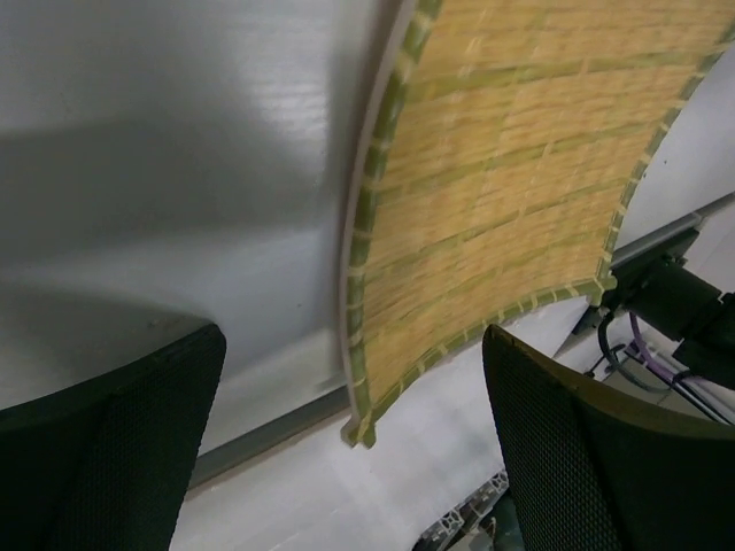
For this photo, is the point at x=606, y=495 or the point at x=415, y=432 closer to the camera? point at x=606, y=495
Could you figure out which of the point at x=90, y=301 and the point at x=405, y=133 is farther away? point at x=405, y=133
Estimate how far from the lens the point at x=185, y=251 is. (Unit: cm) 11.9
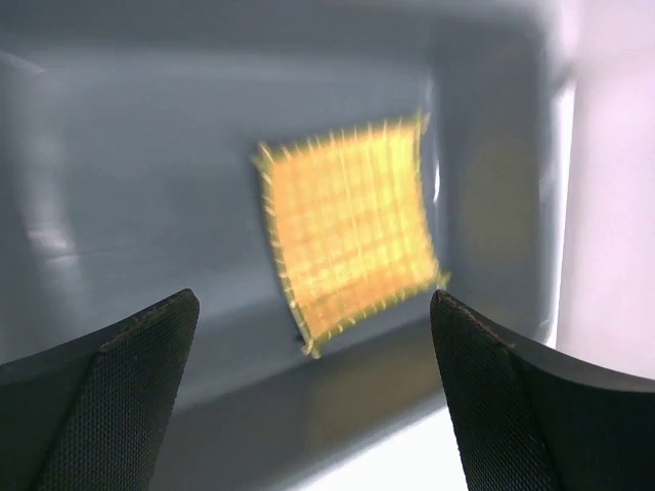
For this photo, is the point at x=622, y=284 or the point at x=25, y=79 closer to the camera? point at x=25, y=79
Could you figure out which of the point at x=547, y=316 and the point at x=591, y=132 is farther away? point at x=591, y=132
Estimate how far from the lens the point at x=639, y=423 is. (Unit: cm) 4.9
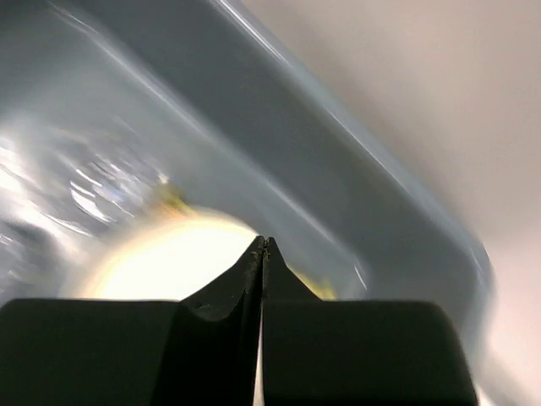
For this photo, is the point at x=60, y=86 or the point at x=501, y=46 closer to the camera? point at x=501, y=46
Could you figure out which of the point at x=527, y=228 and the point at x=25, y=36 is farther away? point at x=25, y=36
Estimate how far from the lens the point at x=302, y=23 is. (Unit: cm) 26.2
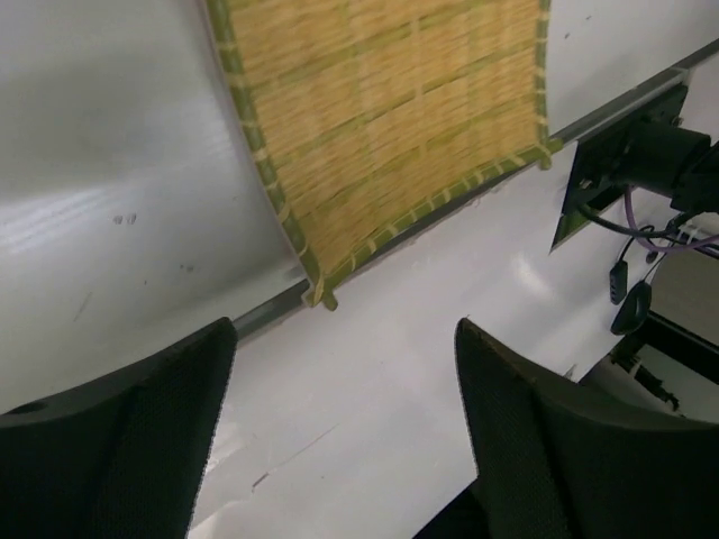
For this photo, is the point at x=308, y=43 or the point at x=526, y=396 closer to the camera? point at x=526, y=396
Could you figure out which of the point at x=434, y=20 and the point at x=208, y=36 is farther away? point at x=434, y=20
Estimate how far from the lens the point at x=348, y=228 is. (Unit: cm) 25.2
